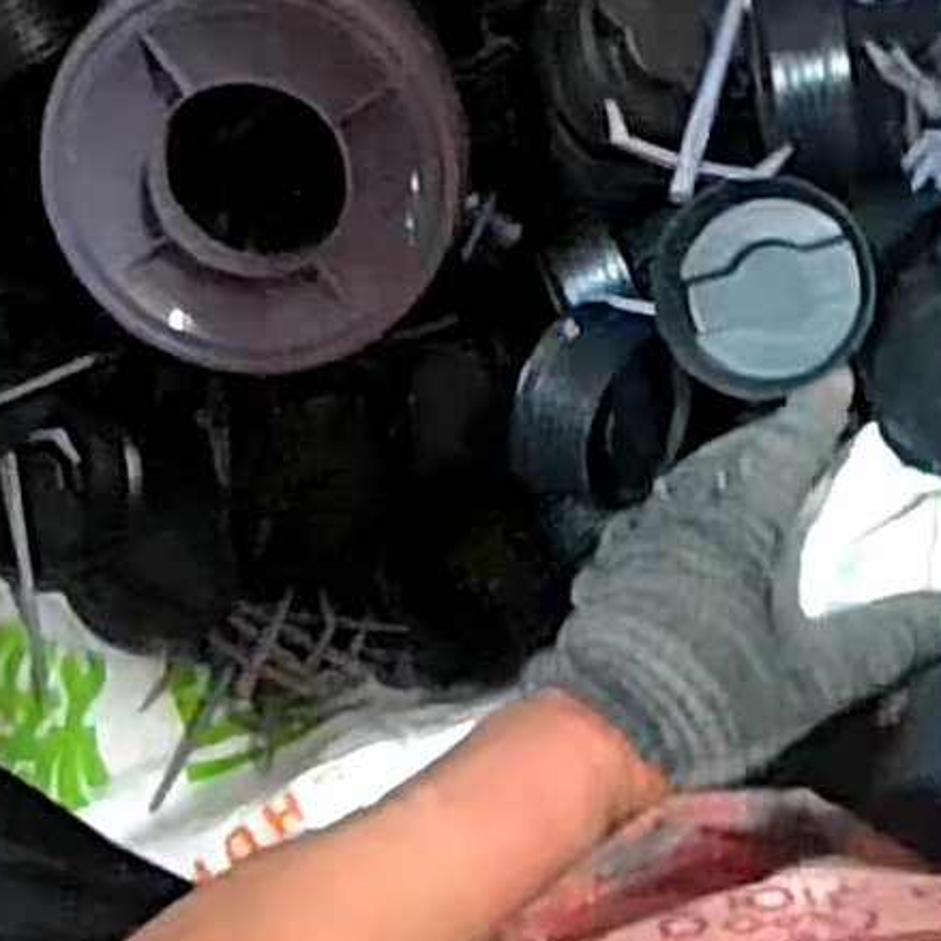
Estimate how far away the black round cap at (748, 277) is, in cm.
51.6
